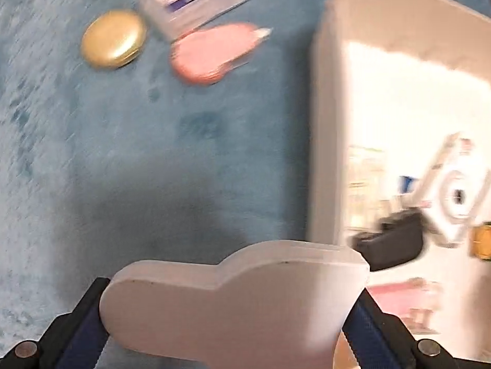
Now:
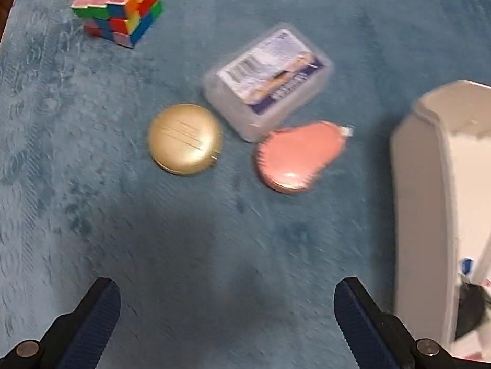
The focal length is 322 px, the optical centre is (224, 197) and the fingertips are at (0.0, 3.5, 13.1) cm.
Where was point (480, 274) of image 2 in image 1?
[419, 195]
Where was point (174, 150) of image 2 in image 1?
[100, 46]
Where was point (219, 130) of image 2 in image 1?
[143, 31]
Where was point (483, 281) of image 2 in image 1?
[421, 202]
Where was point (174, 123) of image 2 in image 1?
[105, 26]
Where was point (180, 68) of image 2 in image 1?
out of view
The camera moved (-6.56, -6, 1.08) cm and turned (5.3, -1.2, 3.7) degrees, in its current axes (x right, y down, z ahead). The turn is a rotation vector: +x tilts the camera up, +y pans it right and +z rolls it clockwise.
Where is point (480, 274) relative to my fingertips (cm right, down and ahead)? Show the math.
Match in image 1: (419, 195)
Lens distortion: too large to triangulate
Depth: about 21.4 cm
Right of the camera: about 23.0 cm
Down from the camera: about 6.9 cm
From the fingertips = (right, down, depth) - fingertips = (23.0, 6.9, 21.4) - (0.0, 3.5, 13.1) = (23.0, 3.4, 8.3) cm
Would the fingertips close on that exact spot? no
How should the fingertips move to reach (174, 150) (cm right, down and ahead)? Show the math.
Match in image 1: (100, 46)
Lens distortion: too large to triangulate
Depth: about 22.4 cm
Right of the camera = (x - centre x) * depth / focal length = (174 - 224) * 22.4 / 322 = -3.5 cm
Down from the camera = (y - centre y) * depth / focal length = (150 - 197) * 22.4 / 322 = -3.3 cm
From the fingertips = (right, down, depth) - fingertips = (-3.5, -3.3, 22.4) - (0.0, 3.5, 13.1) = (-3.5, -6.8, 9.3) cm
Would the fingertips close on that exact spot? no
